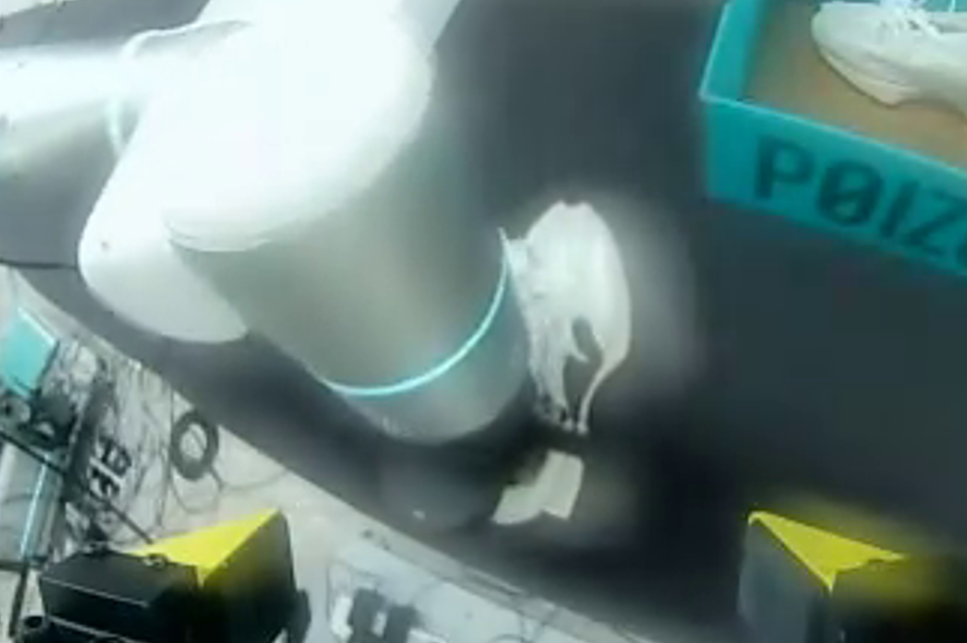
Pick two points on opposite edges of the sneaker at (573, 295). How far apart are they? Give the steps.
Physical span ~ 17.5 cm
Endpoints: (555, 204), (594, 395)
Span in the image = sqrt((594 - 555)**2 + (395 - 204)**2) = 195 px
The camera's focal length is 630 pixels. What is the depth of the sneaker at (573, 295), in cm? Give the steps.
Distance from the camera = focal length * physical span / span in the image = 630 * 17.5 / 195 = 56.5 cm
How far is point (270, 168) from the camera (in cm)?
14.7
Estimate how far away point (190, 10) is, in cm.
99.6
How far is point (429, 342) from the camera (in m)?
0.221
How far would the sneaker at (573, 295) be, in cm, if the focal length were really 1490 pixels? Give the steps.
Distance from the camera = focal length * physical span / span in the image = 1490 * 17.5 / 195 = 133.7 cm
